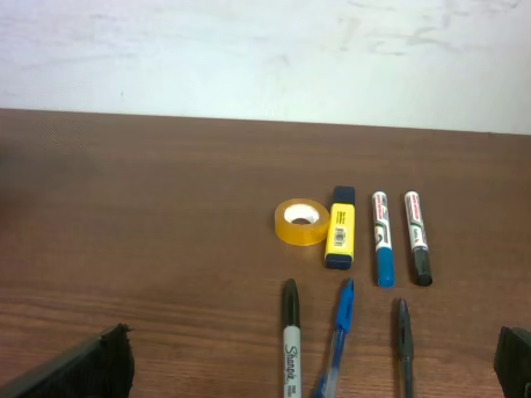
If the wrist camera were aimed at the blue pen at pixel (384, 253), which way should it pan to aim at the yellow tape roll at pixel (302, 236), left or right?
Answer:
left
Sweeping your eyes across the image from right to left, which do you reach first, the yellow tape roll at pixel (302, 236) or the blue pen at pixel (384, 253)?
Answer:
the blue pen
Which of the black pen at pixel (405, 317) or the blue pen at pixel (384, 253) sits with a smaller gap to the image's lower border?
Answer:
the black pen
